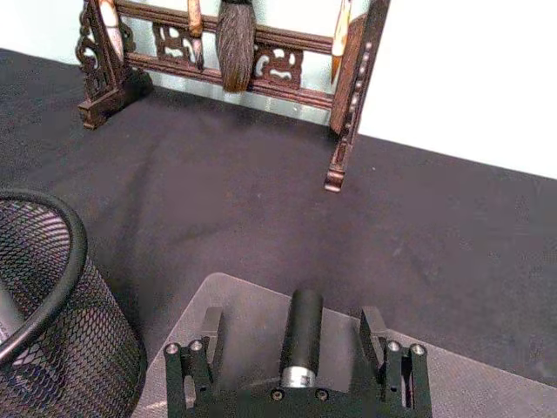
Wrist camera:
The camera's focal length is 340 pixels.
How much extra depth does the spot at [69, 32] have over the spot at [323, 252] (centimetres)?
~17.6 cm
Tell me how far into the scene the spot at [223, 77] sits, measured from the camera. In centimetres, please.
~28.3 cm
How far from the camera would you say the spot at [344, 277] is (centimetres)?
~23.2 cm
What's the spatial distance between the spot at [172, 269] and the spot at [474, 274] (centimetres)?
~20.9 cm
